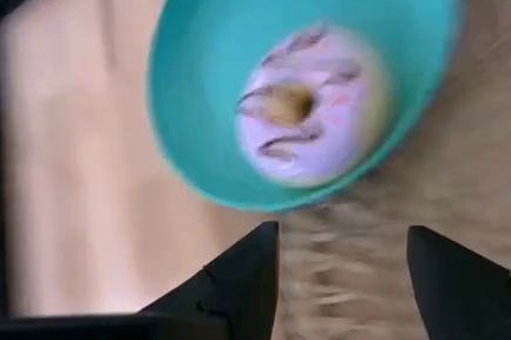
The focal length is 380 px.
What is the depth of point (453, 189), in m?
0.18
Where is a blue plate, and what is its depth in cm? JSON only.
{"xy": [243, 0], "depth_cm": 25.1}
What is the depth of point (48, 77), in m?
0.34
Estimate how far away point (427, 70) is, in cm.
17.6
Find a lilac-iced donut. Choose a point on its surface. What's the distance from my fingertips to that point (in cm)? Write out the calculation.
Where the fingertips would meet: pixel (349, 240), depth: about 11.0 cm
Lilac-iced donut: pixel (314, 100), depth: about 17.7 cm
Forward = object depth - fingertip depth = 17.7 - 11.0 = 6.7 cm
Right of the fingertips: about -1.0 cm
Down from the fingertips: about -5.2 cm
Total distance = sqrt(forward^2 + right^2 + down^2) = sqrt(6.7^2 + (-1.0)^2 + (-5.2)^2) = 8.5 cm
